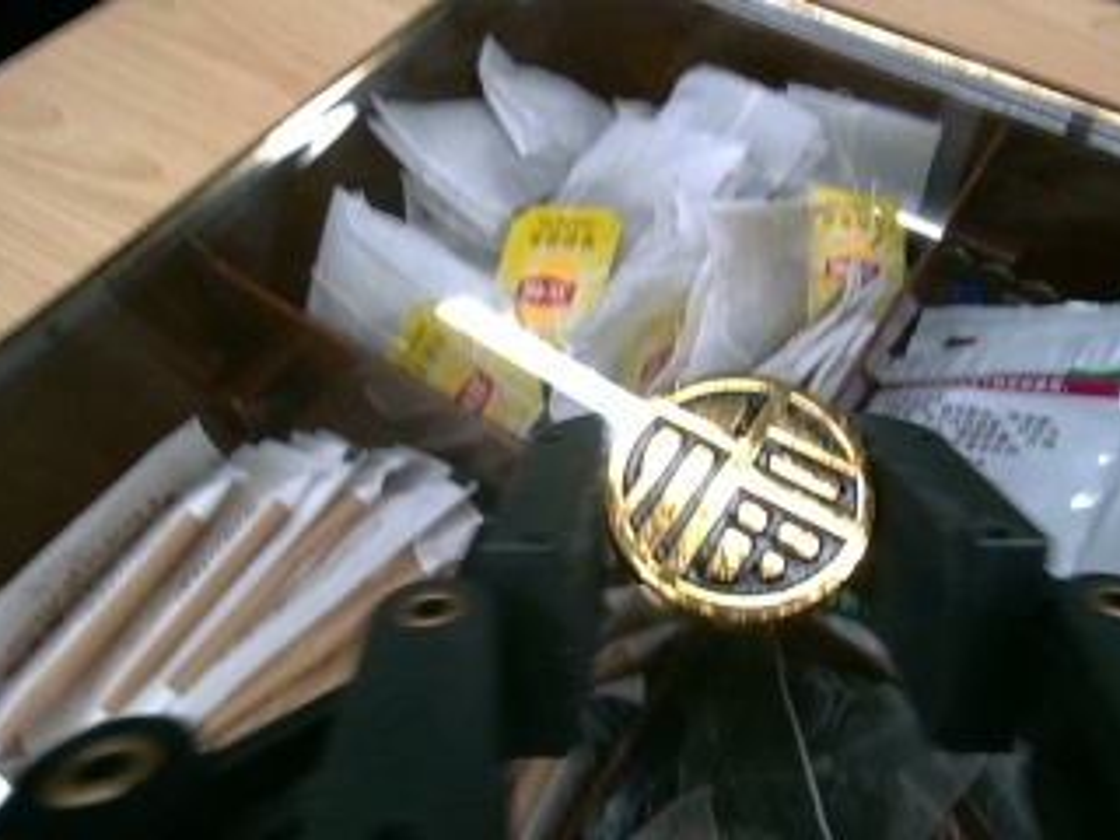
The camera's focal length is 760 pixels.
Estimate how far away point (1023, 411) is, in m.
0.148
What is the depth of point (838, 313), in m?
0.144
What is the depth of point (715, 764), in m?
0.105
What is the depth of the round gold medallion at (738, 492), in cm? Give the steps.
Real size ≈ 3.0 cm
Edges: (738, 379), (738, 621)
Size in pixels = 621 − 379 = 242 px
Depth = focal length × real size / size in pixels = 760 × 3.0 / 242 = 9.4 cm
